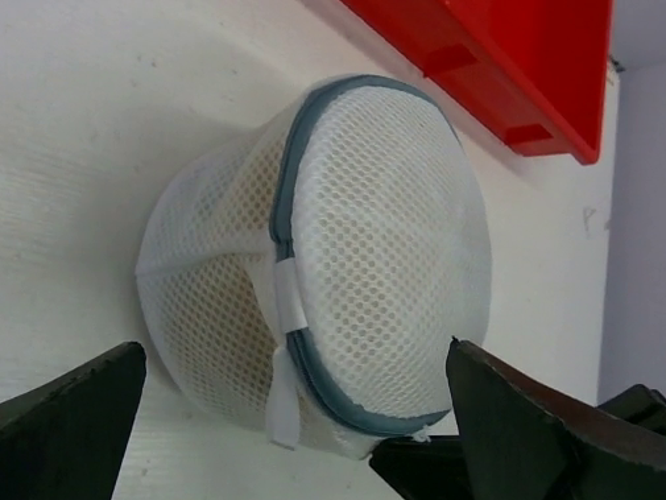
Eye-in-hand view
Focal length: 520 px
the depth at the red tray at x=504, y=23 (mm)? 537
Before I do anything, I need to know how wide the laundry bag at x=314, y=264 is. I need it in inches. 6.9
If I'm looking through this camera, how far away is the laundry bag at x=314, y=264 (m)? 0.176
